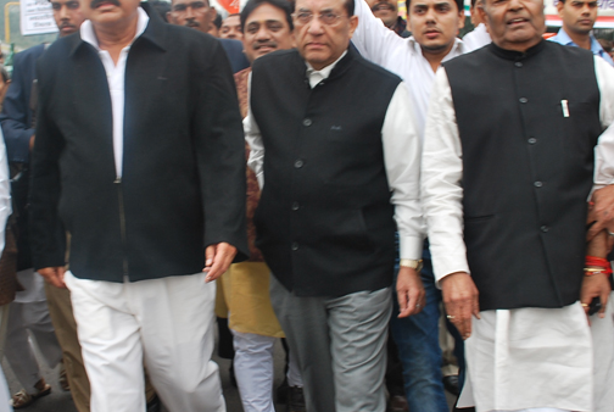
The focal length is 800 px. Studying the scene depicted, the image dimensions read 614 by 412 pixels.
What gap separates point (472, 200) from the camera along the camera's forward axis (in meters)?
2.81

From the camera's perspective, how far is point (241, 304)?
374 centimetres

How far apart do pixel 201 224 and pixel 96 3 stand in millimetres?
942

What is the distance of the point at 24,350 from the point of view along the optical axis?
173 inches

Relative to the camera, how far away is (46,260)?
10.4ft

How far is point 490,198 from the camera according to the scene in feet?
9.09

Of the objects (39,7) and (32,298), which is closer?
(32,298)

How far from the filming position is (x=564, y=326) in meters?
2.71

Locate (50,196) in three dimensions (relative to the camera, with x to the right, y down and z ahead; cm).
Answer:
(-104, -4, 319)

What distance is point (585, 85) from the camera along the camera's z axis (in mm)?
2800

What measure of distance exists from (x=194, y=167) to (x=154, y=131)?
0.80ft

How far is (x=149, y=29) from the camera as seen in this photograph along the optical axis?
304 cm

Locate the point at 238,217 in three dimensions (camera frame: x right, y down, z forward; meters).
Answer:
(-0.26, 0.04, 3.03)

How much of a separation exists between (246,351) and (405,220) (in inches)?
45.5

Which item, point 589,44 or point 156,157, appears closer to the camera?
point 156,157

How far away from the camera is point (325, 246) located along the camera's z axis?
300 centimetres

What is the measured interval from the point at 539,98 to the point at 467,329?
32.6 inches

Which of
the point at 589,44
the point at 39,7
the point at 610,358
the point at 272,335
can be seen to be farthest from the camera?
the point at 39,7

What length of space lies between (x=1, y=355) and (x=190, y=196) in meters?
1.41

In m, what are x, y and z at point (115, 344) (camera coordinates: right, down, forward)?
(-0.72, 0.52, 2.99)

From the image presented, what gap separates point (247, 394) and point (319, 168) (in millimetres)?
1266

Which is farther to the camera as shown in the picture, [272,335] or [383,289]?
[272,335]

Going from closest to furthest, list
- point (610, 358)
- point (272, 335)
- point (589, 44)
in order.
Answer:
point (610, 358) < point (272, 335) < point (589, 44)
